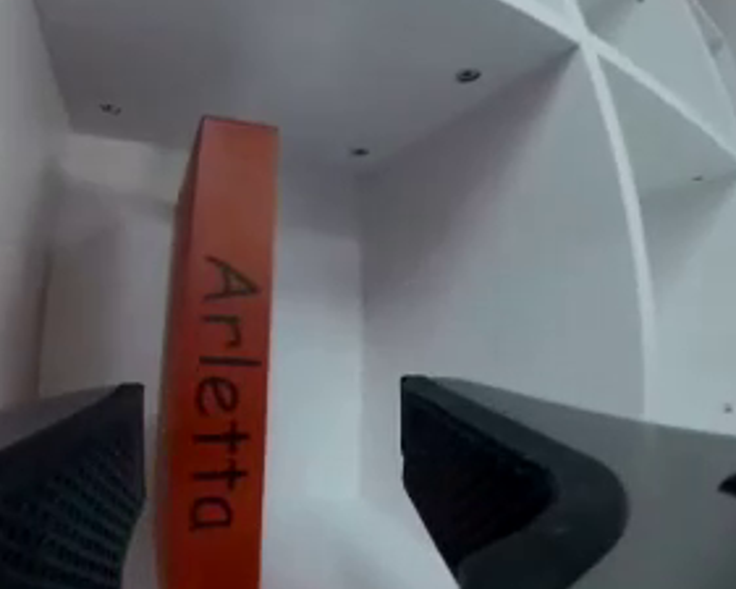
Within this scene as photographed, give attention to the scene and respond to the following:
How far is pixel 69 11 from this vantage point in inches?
4.41

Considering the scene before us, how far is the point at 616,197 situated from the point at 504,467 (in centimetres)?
16.1

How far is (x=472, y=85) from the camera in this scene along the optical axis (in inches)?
8.31

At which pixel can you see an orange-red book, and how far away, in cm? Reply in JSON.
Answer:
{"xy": [221, 396], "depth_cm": 13.4}

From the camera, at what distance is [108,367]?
0.797 feet

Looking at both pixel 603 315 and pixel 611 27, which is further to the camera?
pixel 611 27

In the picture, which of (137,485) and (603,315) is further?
(603,315)

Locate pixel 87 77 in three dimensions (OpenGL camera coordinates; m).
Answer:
(-0.155, 0.118, -0.162)

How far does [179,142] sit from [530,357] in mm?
272

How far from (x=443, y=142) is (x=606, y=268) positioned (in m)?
0.140

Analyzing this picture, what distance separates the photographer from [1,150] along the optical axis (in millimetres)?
113

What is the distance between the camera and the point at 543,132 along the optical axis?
0.201 meters

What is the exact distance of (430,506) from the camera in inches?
3.45

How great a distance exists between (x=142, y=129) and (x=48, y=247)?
0.107 m

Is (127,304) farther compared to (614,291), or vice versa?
(127,304)

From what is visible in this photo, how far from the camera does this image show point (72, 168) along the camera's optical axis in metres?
0.221

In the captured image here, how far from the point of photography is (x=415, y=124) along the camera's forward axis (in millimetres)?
255

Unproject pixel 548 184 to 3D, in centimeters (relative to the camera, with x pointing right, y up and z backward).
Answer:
(9.8, 5.5, -20.4)
